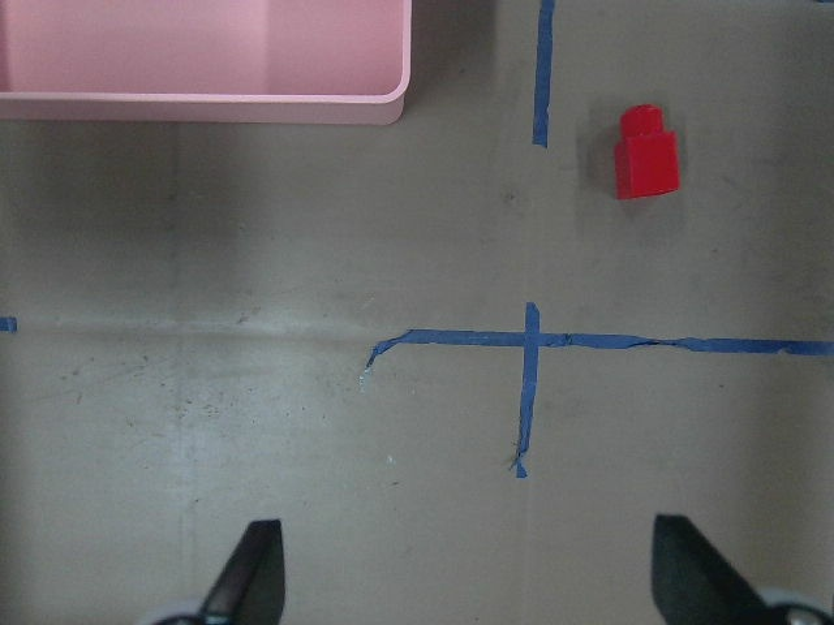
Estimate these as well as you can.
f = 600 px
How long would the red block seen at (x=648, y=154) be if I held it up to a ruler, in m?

Around 0.060 m.

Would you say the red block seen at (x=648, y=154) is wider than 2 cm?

Yes.

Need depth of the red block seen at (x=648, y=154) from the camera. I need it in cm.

Around 38.5 cm.

